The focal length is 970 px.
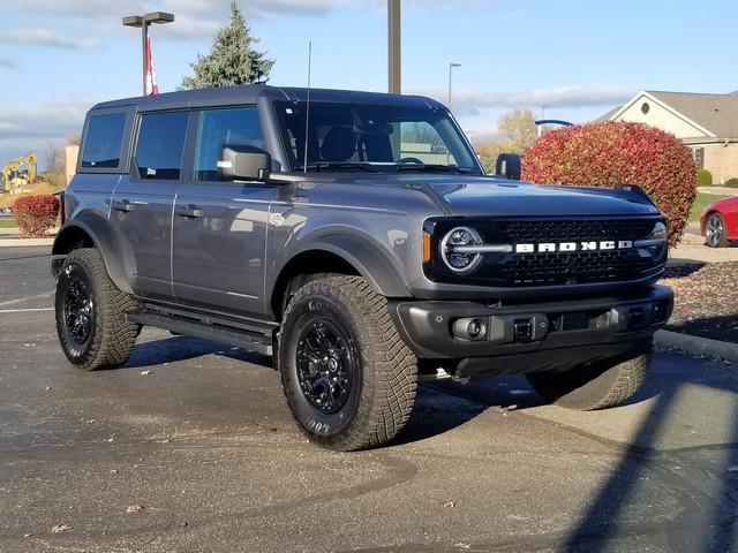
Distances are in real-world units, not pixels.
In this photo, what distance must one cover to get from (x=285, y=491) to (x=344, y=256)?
50.1 inches

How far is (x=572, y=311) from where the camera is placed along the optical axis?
5078 mm

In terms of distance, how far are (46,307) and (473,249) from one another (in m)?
8.02

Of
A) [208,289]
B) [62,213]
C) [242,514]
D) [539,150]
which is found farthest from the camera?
[539,150]

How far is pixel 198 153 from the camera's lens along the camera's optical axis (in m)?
6.58

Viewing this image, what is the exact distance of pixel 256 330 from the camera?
6027 mm

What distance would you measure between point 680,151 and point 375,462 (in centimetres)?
811

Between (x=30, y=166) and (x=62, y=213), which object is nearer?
(x=62, y=213)

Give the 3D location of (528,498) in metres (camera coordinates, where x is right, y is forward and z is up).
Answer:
(0.74, 4.48, -1.03)

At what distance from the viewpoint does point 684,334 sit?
335 inches

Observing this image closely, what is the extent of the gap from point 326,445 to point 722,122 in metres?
56.1

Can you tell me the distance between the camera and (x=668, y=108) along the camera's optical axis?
57.3 m

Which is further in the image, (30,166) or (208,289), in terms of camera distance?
(30,166)

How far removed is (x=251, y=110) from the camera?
20.4 feet

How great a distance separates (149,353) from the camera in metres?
8.47

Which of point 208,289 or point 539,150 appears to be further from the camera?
point 539,150

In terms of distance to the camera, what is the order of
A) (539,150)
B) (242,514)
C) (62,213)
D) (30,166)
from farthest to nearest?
(30,166)
(539,150)
(62,213)
(242,514)

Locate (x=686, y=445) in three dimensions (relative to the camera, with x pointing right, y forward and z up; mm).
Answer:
(1789, 5441, -952)

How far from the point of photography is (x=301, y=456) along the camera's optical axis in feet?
17.0

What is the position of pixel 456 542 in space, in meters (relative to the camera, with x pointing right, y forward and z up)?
(0.35, 3.90, -1.07)

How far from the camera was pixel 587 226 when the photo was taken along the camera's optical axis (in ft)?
17.0

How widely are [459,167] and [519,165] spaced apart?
62cm

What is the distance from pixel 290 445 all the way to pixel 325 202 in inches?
54.4
